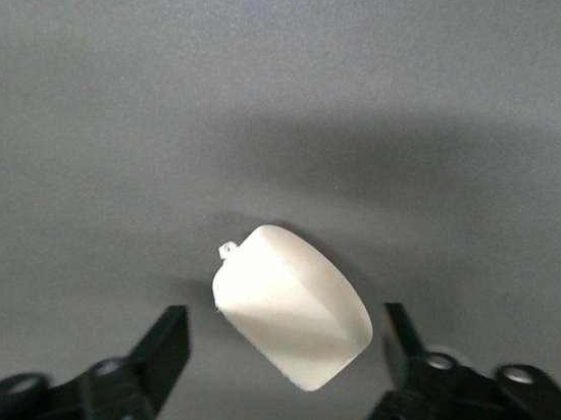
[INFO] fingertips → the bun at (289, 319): 2.4 cm
